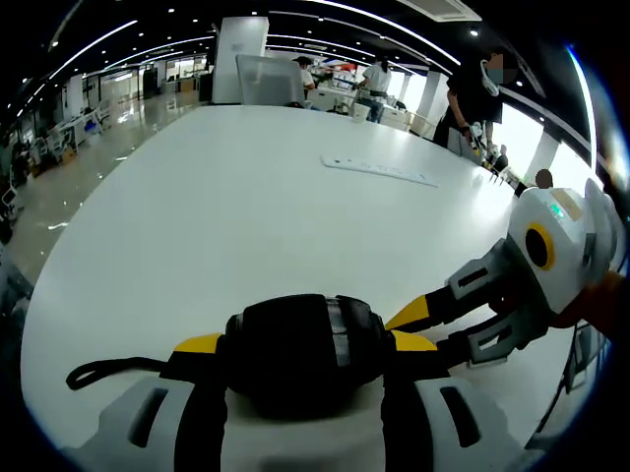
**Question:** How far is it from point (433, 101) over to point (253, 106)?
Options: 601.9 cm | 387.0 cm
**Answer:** 601.9 cm

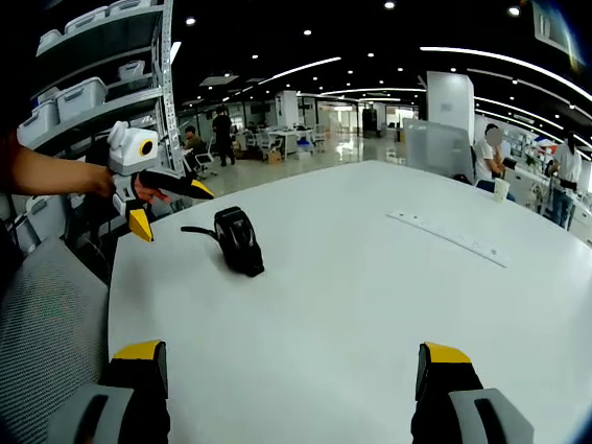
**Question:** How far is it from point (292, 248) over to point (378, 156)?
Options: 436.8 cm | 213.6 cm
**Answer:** 436.8 cm

